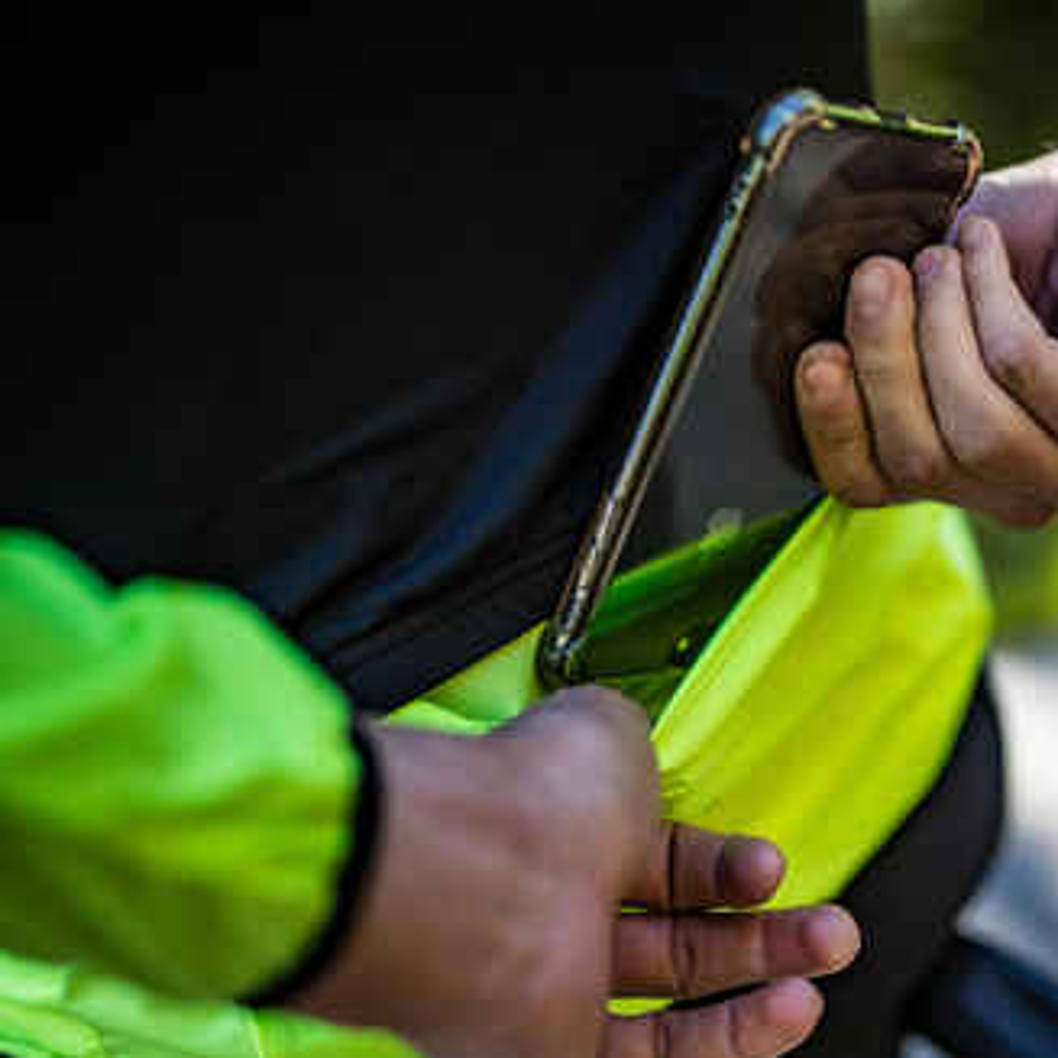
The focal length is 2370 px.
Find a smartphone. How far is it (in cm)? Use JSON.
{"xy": [758, 334], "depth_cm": 53.8}
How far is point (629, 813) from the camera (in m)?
0.437
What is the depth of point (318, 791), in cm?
39.2
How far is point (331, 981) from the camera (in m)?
0.402
